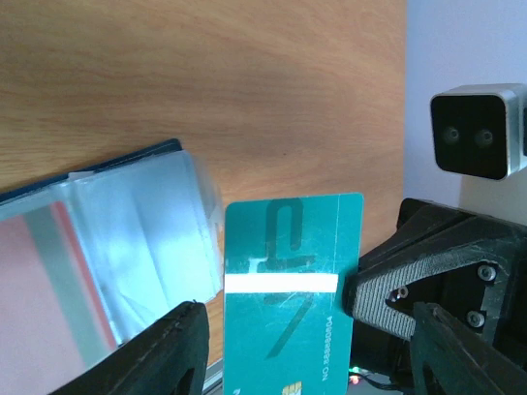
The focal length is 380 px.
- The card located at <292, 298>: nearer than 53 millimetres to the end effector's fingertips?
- yep
